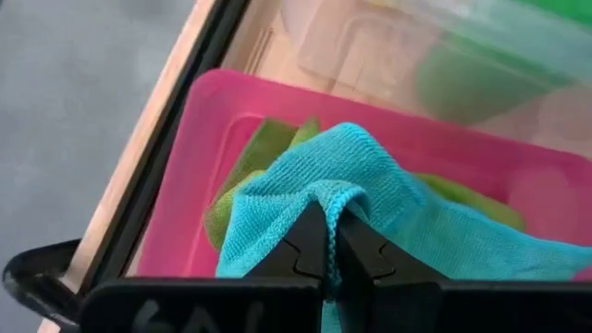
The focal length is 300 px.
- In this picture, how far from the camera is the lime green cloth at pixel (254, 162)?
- about 22 centimeters
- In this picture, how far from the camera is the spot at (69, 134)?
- about 116 centimeters
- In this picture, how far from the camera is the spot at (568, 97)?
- about 24 centimeters
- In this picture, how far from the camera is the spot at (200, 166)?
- about 22 centimeters
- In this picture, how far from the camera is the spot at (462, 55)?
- about 25 centimeters
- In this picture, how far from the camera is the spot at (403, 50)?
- about 25 centimeters
